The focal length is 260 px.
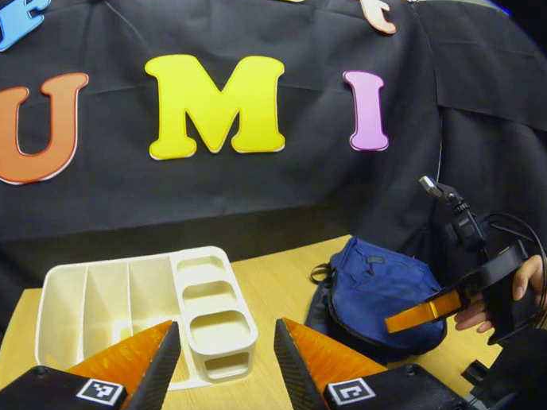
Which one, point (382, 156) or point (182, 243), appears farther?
point (382, 156)

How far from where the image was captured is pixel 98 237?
492mm

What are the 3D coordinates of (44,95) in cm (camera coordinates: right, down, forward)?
(-50.5, -30.8, 34.1)

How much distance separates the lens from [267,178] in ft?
2.063

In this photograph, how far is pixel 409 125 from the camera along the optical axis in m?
0.724

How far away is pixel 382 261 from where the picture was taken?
1.800 feet

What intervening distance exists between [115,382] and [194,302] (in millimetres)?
293

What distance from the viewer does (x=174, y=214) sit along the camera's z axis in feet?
1.835

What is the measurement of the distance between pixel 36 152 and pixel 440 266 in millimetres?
1167

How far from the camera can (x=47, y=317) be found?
0.236 meters

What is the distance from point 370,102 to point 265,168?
0.398m

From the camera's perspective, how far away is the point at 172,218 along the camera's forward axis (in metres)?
0.560

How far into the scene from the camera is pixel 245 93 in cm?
53.7

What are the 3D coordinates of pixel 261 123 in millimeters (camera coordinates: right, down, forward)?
(-24, -223, 580)

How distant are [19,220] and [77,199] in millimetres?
194

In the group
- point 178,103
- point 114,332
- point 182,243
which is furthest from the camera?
point 182,243

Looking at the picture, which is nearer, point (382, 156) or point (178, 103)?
point (178, 103)
